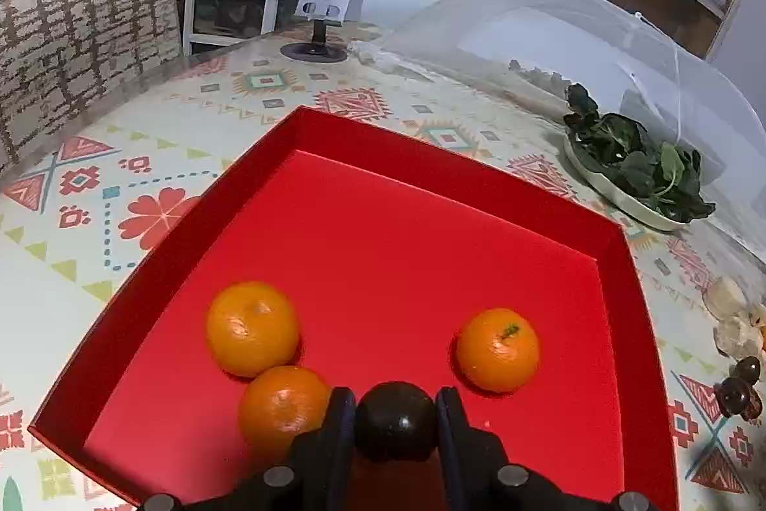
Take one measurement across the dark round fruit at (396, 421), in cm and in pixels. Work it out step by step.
Physical size ≈ 2.5 cm
Opposite edges: (396, 381), (396, 461)
Size in the image = 461 - 381 = 80 px
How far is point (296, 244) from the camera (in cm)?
20.1
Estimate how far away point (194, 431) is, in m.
0.129
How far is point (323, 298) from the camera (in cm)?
18.3
